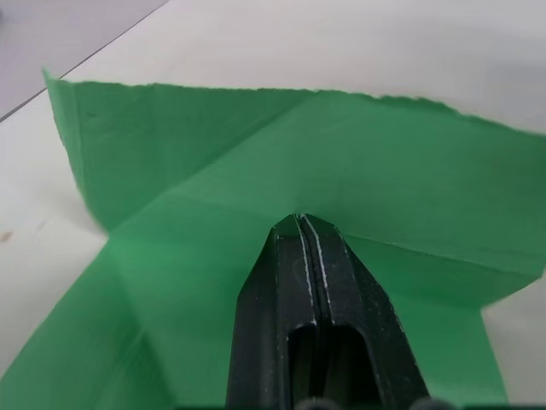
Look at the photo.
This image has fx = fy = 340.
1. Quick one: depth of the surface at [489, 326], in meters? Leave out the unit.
0.107
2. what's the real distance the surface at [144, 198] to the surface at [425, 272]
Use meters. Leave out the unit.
0.086
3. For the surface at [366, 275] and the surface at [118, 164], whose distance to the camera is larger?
surface at [118, 164]
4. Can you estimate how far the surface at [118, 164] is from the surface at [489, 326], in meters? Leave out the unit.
0.130
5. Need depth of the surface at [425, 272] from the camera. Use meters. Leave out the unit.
0.094
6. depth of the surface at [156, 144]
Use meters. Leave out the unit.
0.106
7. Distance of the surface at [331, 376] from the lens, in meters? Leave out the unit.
0.061
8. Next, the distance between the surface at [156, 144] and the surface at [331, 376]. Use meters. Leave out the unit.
0.083
